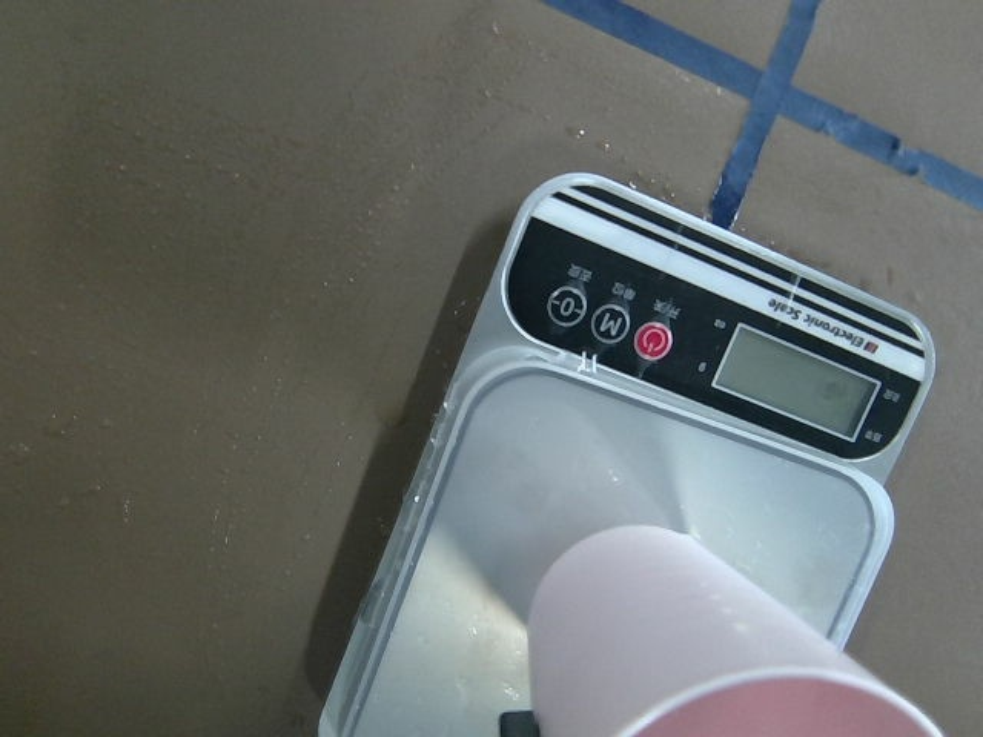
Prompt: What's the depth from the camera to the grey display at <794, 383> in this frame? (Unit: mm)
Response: I'd say 227 millimetres.

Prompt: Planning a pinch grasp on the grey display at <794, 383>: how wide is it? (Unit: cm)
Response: It's about 2.1 centimetres across.

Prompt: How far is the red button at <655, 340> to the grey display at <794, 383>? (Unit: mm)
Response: Roughly 49 millimetres in a straight line.

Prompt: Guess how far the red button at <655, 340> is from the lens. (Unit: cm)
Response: The red button at <655, 340> sits about 21.9 centimetres away.

